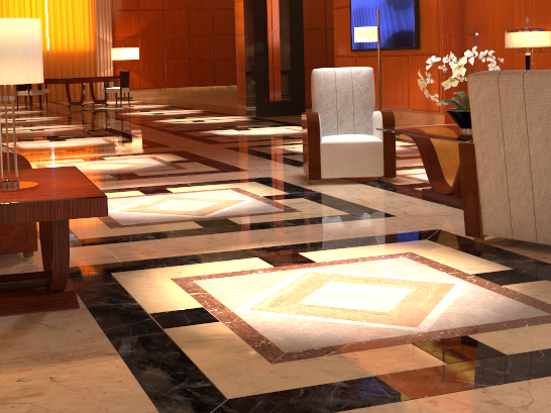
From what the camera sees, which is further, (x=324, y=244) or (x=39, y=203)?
(x=324, y=244)

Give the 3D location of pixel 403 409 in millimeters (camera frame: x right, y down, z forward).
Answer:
(381, 605, 2797)

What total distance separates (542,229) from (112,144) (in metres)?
7.75

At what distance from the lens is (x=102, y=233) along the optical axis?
18.4 feet

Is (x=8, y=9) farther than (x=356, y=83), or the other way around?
(x=8, y=9)

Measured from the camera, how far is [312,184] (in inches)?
298

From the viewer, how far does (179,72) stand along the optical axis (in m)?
27.4

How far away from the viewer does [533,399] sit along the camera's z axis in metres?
2.86

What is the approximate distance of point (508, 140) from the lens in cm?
478

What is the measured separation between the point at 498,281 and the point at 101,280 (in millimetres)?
1897

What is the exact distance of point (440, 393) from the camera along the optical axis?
2.92 m

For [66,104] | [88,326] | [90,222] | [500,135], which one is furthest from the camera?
[66,104]

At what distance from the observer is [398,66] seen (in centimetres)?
1296

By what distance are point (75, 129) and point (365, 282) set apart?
35.9 feet

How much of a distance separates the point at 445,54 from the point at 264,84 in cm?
491

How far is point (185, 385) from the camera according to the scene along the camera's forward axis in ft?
9.88

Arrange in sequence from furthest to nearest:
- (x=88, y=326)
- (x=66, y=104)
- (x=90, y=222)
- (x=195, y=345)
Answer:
(x=66, y=104) → (x=90, y=222) → (x=88, y=326) → (x=195, y=345)

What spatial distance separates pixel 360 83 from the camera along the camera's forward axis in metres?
7.88

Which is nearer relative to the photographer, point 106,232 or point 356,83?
point 106,232

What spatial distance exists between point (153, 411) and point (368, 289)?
63.7 inches

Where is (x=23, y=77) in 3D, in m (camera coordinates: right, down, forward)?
(-1.06, -0.54, 3.69)

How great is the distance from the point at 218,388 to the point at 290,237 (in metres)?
2.44

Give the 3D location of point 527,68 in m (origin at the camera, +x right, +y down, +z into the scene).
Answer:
(2.60, -1.44, 9.35)
